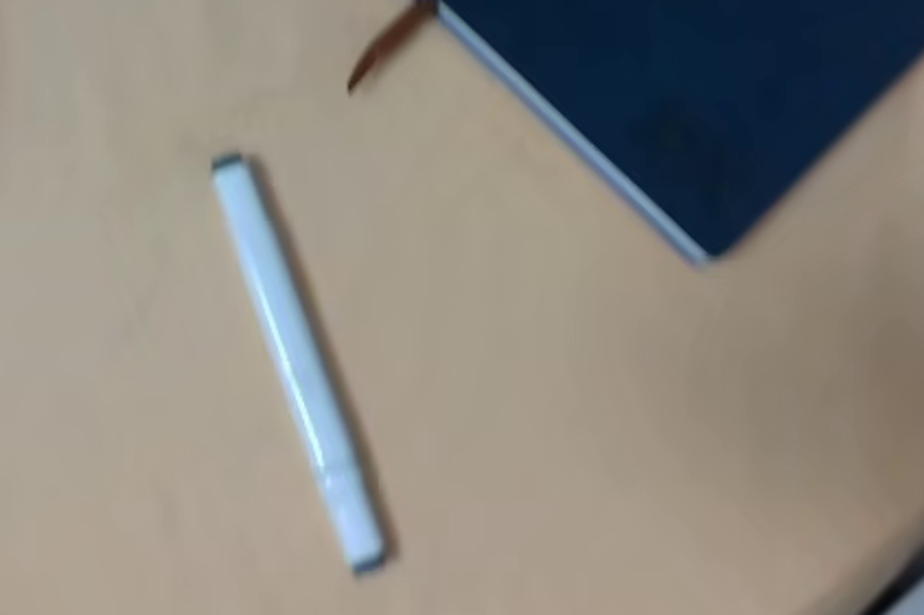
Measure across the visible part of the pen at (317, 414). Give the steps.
Physical span ≈ 15.1 cm
Opposite edges: (224, 155), (372, 567)
Span in the image = √((372 - 224)² + (567 - 155)²) = 438 px
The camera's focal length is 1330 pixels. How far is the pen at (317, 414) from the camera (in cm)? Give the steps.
Distance from the camera = focal length · physical span / span in the image = 1330 · 15.1 / 438 = 45.9 cm
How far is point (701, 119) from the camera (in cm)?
48.3
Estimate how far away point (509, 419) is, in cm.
46.8
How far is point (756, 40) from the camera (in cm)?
48.8
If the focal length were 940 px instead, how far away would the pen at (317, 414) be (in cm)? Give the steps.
Distance from the camera = focal length · physical span / span in the image = 940 · 15.1 / 438 = 32.4 cm
